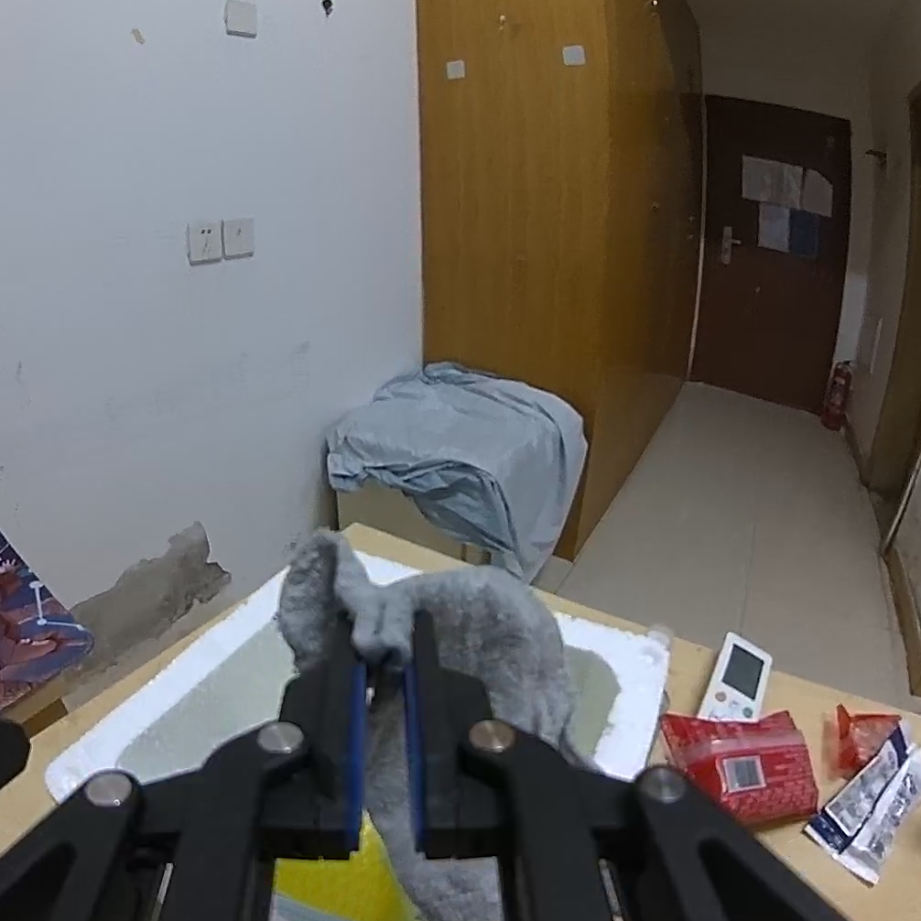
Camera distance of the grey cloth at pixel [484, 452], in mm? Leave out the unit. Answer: 1316
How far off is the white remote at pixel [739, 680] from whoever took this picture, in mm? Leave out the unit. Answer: 343
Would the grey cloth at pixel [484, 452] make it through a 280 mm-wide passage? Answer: no
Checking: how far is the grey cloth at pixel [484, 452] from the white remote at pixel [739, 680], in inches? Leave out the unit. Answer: 39.3
